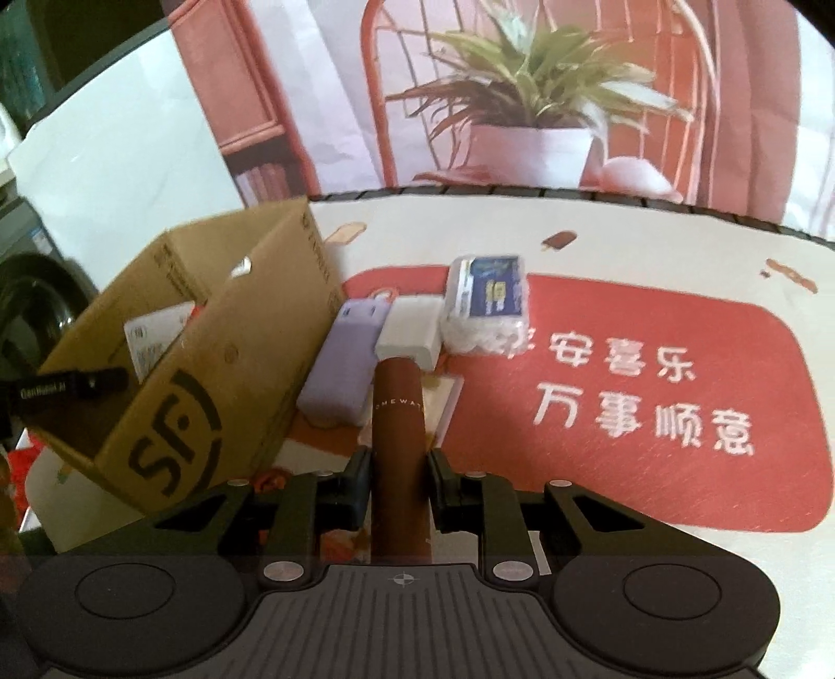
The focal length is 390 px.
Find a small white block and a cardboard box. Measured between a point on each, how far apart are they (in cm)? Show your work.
Small white block: pixel (410, 333), depth ≈ 23.6 cm
Cardboard box: pixel (204, 420), depth ≈ 16.5 cm
Difference across the image ≈ 10.7 cm
Depth difference = 23.6 - 16.5 = 7.1 cm
Distance = √(difference across the image² + depth difference²) = √(10.7² + 7.1²) = 12.8 cm
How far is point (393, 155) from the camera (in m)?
0.470
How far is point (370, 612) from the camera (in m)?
0.047
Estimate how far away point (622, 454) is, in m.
0.172
